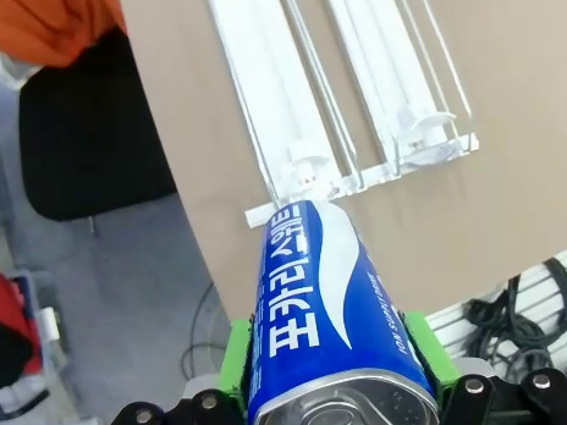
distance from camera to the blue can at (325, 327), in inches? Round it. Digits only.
4
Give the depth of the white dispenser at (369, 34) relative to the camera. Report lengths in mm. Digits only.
424
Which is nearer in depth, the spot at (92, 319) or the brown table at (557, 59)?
brown table at (557, 59)
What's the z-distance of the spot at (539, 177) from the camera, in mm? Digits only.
429
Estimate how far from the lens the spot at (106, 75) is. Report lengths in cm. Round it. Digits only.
93
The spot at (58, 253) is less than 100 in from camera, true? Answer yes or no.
yes
